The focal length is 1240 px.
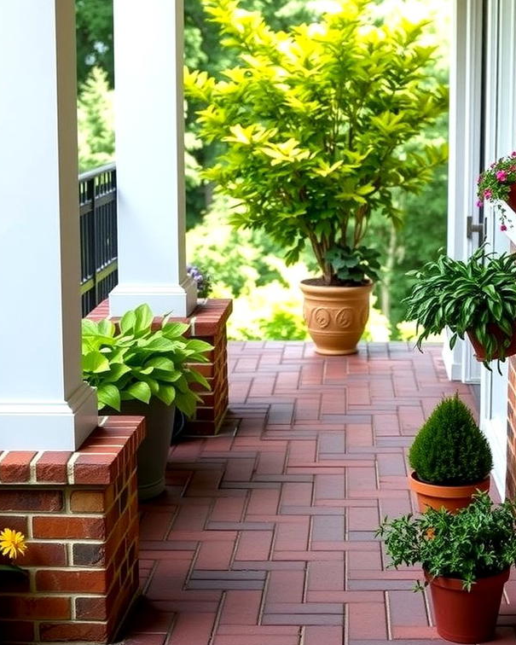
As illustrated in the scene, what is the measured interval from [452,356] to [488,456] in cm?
273

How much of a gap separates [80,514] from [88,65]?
1351 centimetres

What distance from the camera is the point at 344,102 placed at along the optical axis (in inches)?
304

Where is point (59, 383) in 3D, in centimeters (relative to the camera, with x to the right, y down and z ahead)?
(-57, 17, 355)

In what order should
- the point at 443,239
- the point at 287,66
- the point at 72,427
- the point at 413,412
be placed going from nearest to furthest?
the point at 72,427
the point at 413,412
the point at 287,66
the point at 443,239

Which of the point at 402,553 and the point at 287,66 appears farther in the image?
the point at 287,66

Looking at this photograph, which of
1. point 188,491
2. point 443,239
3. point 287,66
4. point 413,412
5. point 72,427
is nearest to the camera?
point 72,427

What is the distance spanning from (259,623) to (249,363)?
148 inches

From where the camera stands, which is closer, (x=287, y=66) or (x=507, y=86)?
(x=507, y=86)

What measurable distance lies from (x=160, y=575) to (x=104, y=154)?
11.7 m

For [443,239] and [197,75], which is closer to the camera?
[197,75]

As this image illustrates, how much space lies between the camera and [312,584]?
4.04 m

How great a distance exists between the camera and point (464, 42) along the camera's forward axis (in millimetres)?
6798

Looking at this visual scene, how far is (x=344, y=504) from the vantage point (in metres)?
4.86

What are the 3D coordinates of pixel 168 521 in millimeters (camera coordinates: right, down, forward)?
(-339, 753, 4707)

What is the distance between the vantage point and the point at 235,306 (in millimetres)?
14127

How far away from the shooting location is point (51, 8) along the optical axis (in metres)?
3.40

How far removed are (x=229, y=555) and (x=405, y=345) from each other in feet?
12.6

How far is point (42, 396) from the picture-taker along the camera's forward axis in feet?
11.7

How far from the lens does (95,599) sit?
352 cm

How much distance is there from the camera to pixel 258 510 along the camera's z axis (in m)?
4.80

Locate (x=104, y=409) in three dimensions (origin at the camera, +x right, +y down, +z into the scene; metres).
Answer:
(-0.59, 0.33, 4.76)

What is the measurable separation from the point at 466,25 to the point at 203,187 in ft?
30.9
